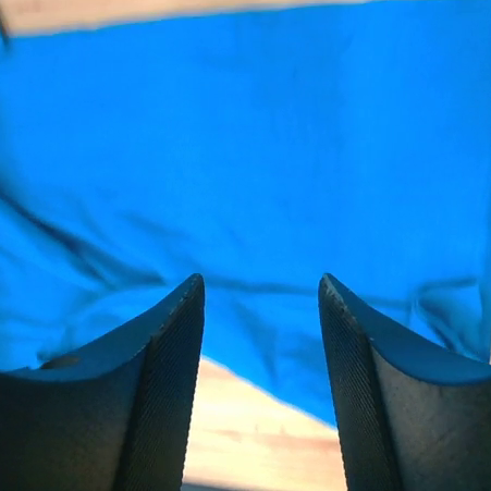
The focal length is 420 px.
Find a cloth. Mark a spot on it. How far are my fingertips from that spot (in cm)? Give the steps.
Where the fingertips would meet: pixel (262, 285), depth ≈ 14.9 cm
Cloth: pixel (261, 150), depth ≈ 30.7 cm
Forward = object depth − fingertip depth = 30.7 − 14.9 = 15.8 cm
Right of the fingertips ≈ -0.1 cm
Down from the fingertips ≈ -7.6 cm
Straight-line distance = √(forward² + right² + down²) = √(15.8² + (-0.1)² + (-7.6)²) = 17.5 cm
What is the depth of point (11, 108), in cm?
34.7
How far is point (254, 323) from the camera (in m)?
0.345
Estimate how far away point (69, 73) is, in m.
0.325
